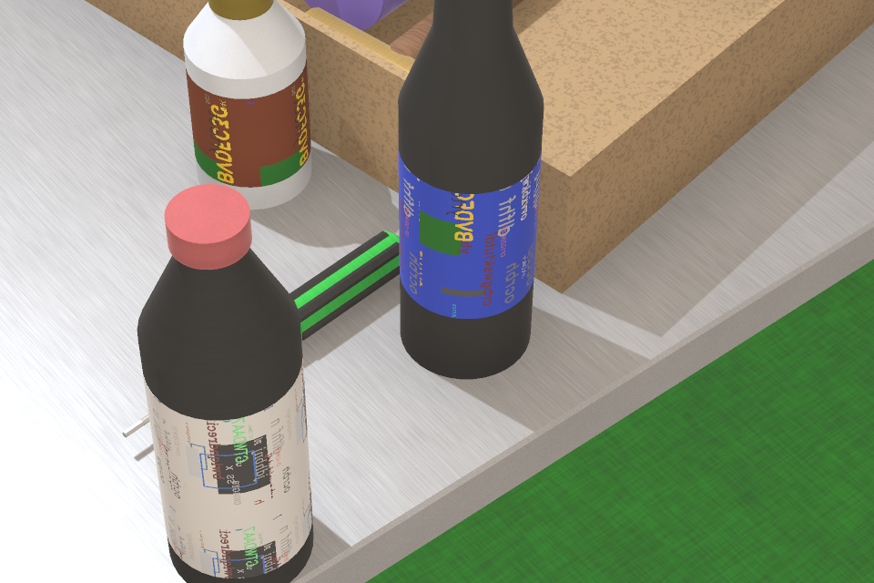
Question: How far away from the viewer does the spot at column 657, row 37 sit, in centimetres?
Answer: 108.0

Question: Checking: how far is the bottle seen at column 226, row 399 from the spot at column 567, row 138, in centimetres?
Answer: 33.6

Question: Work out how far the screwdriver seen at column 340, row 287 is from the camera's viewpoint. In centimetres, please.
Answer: 92.9

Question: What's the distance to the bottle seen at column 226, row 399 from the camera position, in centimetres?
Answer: 74.4

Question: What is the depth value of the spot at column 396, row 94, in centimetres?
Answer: 95.5

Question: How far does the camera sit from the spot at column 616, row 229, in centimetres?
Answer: 96.7

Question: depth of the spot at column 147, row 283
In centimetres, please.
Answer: 95.8

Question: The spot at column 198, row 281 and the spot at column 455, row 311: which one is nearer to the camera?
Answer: spot at column 198, row 281

